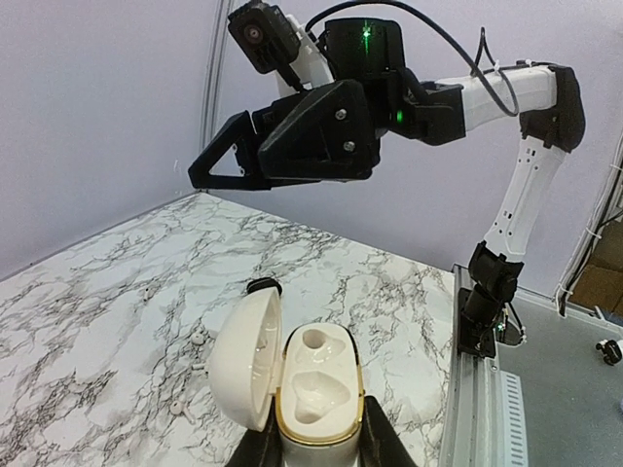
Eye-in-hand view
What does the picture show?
A gripper holds an open case over a marble-patterned table, with a robot arm reaching in from the right.
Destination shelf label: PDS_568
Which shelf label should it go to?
It should go to the shelf labelled PDS_568.
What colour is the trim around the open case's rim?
The trim is gold.
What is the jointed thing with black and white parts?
A robot arm with a gripper
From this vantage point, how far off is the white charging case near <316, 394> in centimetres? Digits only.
8.0
